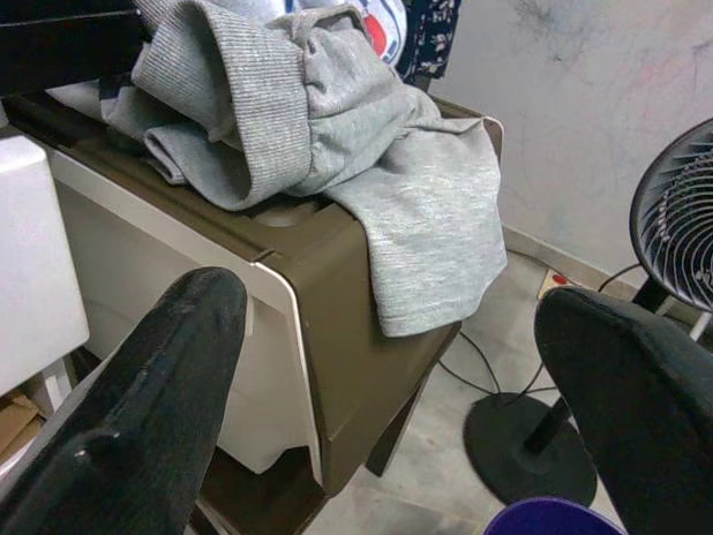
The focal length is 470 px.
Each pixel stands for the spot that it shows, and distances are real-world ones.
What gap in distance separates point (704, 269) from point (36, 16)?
2.342ft

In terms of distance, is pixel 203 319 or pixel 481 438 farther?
pixel 481 438

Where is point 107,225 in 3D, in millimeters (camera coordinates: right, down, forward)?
(-155, -26, 295)

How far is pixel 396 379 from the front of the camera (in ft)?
1.22

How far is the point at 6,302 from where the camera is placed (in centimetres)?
26.9

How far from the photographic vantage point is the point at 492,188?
35.7 cm

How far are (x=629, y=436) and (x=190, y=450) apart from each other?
0.223 feet

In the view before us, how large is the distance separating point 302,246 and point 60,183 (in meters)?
0.17

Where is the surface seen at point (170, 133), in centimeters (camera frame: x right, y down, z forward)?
(-10.2, -7.3, 25.9)

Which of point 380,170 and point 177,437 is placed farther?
point 380,170

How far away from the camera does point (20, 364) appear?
0.977 feet

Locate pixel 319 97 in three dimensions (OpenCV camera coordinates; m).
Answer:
(-0.020, -0.092, 0.257)

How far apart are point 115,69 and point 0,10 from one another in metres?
0.05

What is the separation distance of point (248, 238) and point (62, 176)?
4.99 inches

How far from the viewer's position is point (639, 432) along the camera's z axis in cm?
6.8

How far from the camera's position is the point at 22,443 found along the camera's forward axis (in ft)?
1.22

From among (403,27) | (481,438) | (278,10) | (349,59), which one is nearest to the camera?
(349,59)

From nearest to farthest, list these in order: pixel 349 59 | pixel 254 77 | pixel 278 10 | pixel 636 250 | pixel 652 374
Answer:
pixel 652 374 → pixel 254 77 → pixel 349 59 → pixel 278 10 → pixel 636 250

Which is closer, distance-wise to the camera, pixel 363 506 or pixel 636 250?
pixel 636 250

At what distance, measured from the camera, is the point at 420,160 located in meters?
0.34

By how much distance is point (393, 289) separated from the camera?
29.1 cm

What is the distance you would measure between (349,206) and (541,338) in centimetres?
20.2

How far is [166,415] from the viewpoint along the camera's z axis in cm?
6.3
